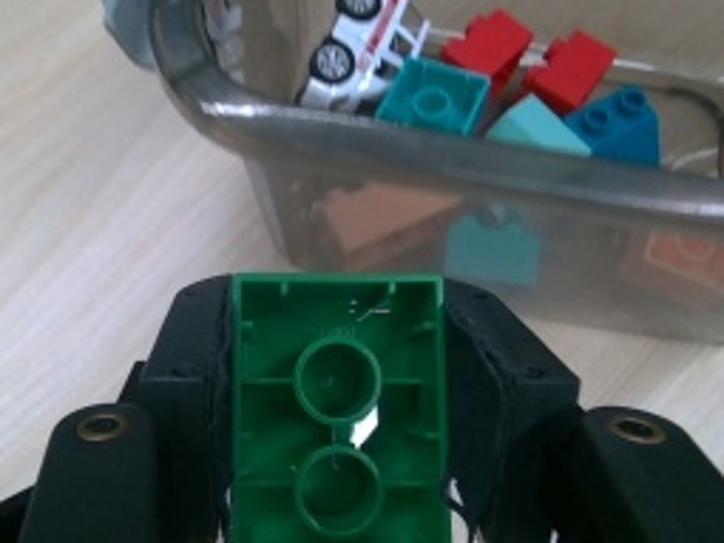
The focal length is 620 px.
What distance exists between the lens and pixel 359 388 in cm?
9.0

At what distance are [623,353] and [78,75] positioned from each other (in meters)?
0.26

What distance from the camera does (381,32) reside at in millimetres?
241

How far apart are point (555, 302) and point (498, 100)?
9.6 centimetres

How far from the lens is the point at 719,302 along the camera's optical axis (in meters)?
0.20

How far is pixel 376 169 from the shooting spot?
126 millimetres

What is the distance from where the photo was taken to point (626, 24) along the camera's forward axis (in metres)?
0.31

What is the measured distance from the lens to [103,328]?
0.23m

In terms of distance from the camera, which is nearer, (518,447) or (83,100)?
(518,447)

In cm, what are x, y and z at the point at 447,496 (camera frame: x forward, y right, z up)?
(8.7, 1.2, -3.1)

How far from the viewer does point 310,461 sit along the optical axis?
8.3 cm

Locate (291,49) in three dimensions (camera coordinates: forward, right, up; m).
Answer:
(0.260, -0.030, 0.093)

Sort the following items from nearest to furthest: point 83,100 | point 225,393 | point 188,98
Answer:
point 225,393
point 188,98
point 83,100

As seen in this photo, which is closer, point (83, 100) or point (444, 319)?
point (444, 319)

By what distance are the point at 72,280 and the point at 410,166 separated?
6.83 inches

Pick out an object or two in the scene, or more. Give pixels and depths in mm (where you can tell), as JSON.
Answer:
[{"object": "green two-stud building brick", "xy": [344, 456], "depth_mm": 87}, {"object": "clear bin", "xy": [472, 189]}]

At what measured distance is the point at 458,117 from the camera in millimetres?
230

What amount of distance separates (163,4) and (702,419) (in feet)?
0.77
